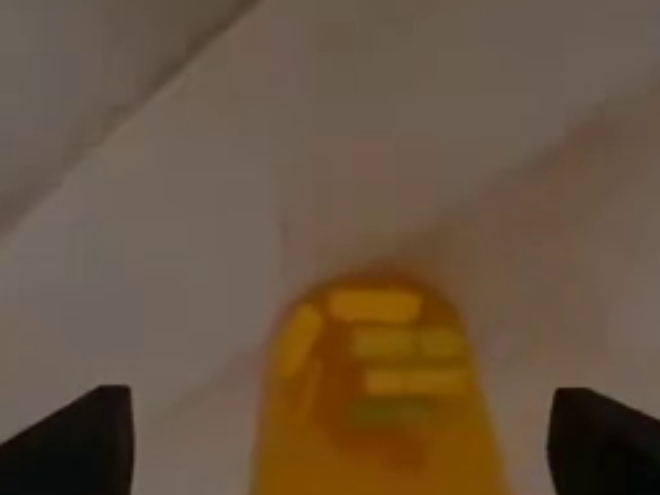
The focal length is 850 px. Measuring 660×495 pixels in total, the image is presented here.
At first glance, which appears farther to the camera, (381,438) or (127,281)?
(127,281)

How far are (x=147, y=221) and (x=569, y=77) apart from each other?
72 mm

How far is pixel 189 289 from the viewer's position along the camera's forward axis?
0.499ft

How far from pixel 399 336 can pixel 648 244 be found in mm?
46

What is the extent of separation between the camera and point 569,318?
0.15 metres

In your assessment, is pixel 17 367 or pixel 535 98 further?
pixel 17 367

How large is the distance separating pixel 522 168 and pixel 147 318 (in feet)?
0.23

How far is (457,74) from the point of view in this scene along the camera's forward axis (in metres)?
0.13

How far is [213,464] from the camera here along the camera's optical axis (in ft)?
0.57

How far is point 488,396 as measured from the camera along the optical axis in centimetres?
16.5

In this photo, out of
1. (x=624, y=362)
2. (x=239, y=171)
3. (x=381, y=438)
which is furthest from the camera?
(x=624, y=362)

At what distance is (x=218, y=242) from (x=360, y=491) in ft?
0.19

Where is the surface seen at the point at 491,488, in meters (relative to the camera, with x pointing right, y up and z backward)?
(0.021, -0.032, -0.113)

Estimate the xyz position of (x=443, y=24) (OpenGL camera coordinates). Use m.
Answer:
(0.017, 0.033, -0.128)

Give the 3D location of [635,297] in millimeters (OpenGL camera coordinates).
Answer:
(54, -9, -153)

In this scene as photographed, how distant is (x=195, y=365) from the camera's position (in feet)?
0.53

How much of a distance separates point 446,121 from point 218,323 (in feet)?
0.18

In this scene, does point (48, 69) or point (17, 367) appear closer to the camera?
point (48, 69)

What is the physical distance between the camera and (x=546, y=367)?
0.529 ft

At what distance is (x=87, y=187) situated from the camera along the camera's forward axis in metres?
0.14

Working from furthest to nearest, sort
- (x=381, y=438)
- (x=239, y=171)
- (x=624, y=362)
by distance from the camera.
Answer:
(x=624, y=362) → (x=239, y=171) → (x=381, y=438)

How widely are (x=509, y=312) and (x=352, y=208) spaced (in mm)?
36

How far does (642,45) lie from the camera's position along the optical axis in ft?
0.42
